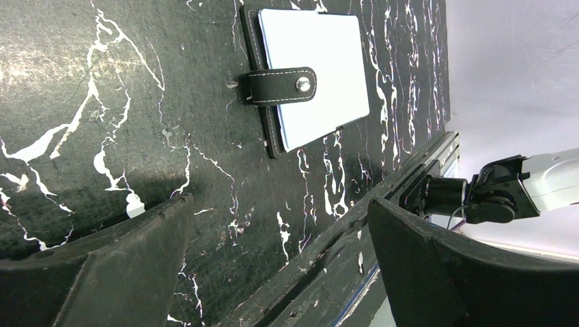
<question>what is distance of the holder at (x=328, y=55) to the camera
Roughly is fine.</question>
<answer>25 cm</answer>
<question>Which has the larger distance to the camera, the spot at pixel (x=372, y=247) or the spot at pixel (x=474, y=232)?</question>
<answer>the spot at pixel (x=474, y=232)</answer>
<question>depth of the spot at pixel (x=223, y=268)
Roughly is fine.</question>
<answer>18 cm</answer>
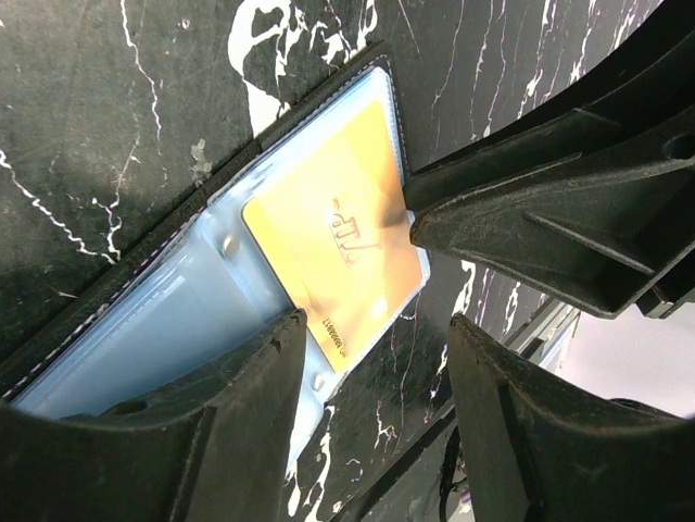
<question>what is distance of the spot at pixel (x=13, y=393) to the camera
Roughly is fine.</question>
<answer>9 cm</answer>
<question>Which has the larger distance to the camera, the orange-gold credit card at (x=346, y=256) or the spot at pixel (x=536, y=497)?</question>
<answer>the orange-gold credit card at (x=346, y=256)</answer>
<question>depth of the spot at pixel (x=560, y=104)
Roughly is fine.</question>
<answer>15 cm</answer>
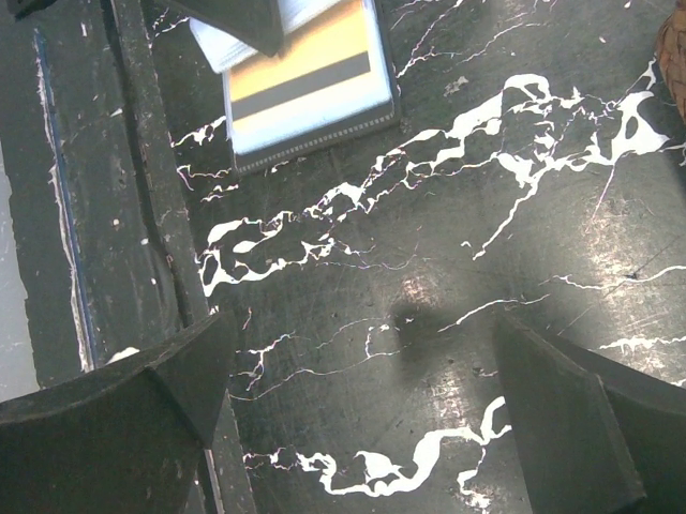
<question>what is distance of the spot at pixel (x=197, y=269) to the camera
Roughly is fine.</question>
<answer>29 cm</answer>
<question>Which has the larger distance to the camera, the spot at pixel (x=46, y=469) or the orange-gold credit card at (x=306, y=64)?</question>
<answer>the orange-gold credit card at (x=306, y=64)</answer>
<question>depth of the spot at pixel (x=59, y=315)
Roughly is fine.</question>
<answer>33 cm</answer>
